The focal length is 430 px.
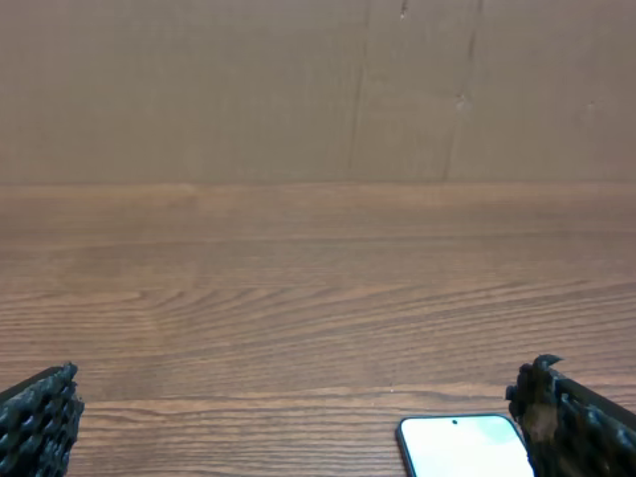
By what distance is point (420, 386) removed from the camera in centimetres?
31.6

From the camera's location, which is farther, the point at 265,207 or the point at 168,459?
the point at 265,207

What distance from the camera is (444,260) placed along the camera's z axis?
18.43 inches

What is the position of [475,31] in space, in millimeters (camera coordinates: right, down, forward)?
(202, -268, 570)

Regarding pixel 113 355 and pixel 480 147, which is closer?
pixel 113 355

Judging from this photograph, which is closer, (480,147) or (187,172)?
(187,172)

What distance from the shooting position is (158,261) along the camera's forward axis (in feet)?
1.40

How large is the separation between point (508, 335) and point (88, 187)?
1.755 feet

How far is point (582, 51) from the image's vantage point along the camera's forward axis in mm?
604

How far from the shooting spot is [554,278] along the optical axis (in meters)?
0.45

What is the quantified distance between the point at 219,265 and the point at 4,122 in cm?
36.9

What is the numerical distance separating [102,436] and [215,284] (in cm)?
16.9

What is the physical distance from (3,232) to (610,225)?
0.72 metres

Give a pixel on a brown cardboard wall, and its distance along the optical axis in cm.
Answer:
(284, 92), 56.6 cm

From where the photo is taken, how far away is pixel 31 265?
0.40 m

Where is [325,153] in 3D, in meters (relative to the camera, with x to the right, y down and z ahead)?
(0.009, -0.121, 0.615)

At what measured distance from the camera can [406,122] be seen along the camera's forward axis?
0.61 metres

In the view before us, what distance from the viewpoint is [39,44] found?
491 millimetres
